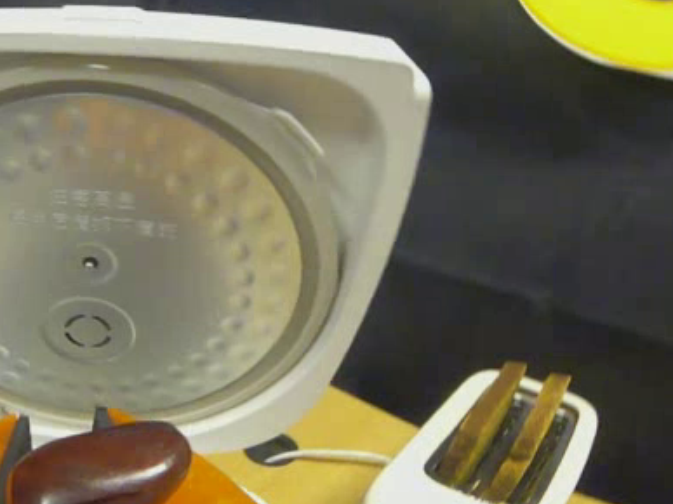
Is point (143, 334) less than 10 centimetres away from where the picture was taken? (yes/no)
No.
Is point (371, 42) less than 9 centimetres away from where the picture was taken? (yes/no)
No.
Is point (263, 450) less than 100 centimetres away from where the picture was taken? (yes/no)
Yes.
